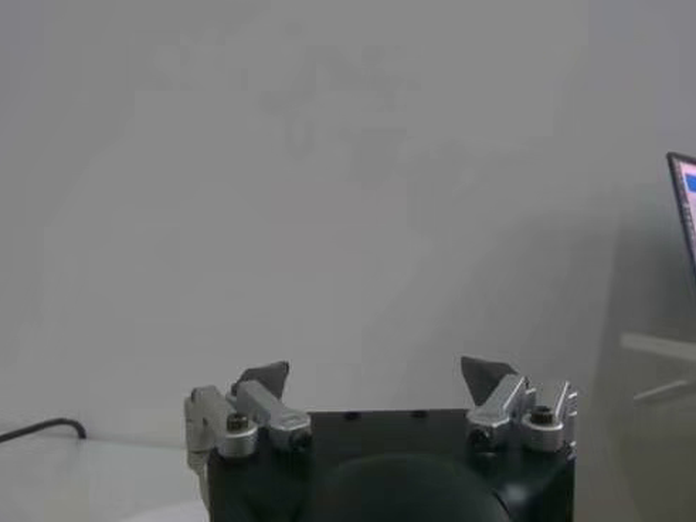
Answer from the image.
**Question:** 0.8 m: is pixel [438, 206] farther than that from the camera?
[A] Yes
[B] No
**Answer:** B

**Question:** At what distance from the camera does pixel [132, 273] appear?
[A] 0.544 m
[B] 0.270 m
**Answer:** A

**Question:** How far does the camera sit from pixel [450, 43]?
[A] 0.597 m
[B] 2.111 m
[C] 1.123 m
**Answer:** A

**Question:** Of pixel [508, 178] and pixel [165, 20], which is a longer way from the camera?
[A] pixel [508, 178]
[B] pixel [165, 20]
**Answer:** A

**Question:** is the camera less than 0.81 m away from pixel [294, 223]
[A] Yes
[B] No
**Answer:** A

